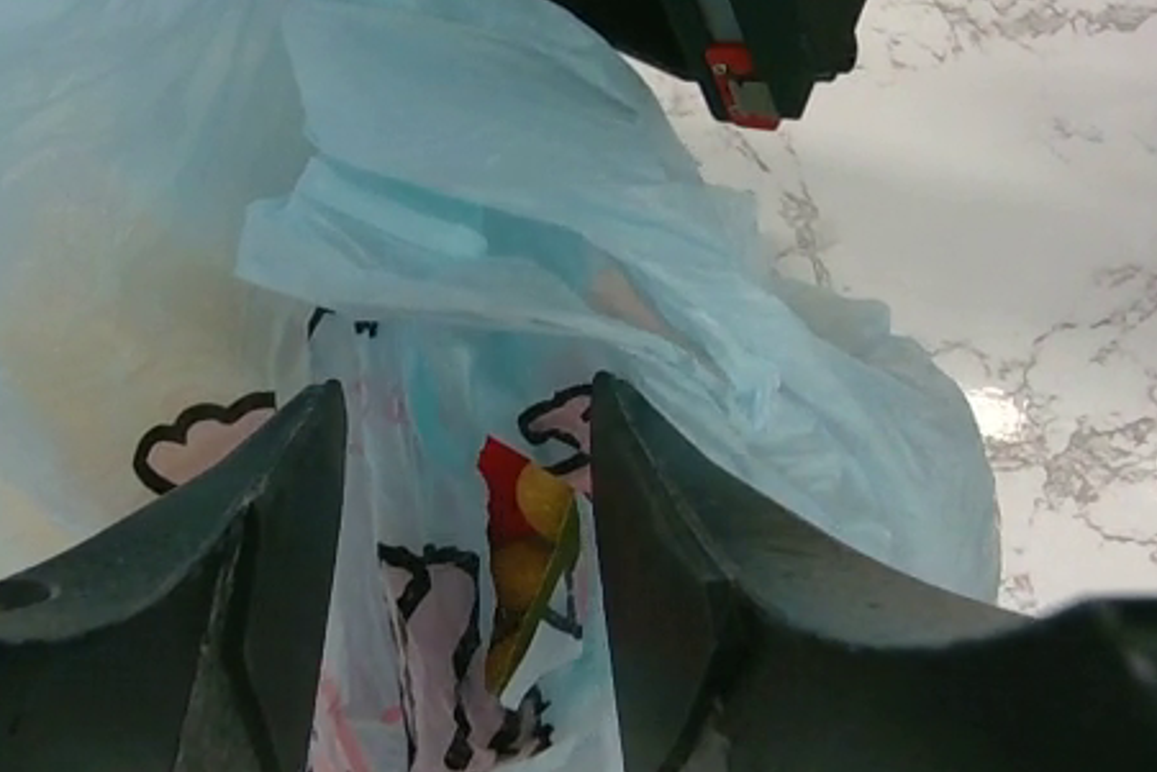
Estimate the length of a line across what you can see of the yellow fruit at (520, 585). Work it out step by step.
Physical size: about 1.0 cm
Opposite edges: (520, 539), (520, 614)
Size in pixels = 614 - 539 = 75 px
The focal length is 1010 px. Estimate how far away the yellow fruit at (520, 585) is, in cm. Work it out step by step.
Depth = focal length * physical size / size in pixels = 1010 * 1.0 / 75 = 13.5 cm
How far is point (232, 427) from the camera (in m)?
0.18
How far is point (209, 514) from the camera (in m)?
0.09
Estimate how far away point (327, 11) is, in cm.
13.9
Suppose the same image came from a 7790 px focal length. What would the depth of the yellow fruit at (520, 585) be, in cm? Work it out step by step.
Depth = focal length * physical size / size in pixels = 7790 * 1.0 / 75 = 103.9 cm
